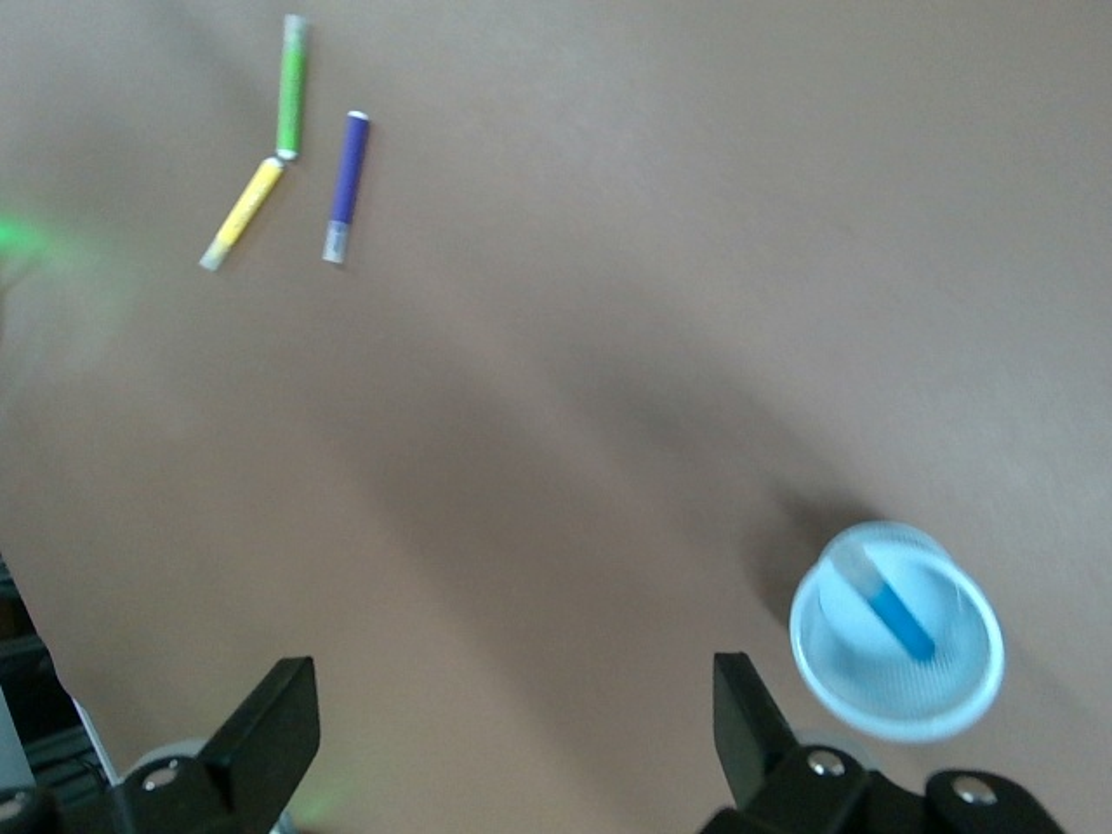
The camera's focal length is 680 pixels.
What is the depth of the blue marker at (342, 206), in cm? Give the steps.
Physical size ≈ 13.1 cm
Edges: (333, 261), (360, 112)
Apparent size = √((360 − 333)² + (261 − 112)²) = 151 px
Depth = focal length × physical size ÷ apparent size = 680 × 13.1 ÷ 151 = 59.0 cm
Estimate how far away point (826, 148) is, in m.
0.424
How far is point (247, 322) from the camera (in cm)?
64.9
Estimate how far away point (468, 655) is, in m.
0.525
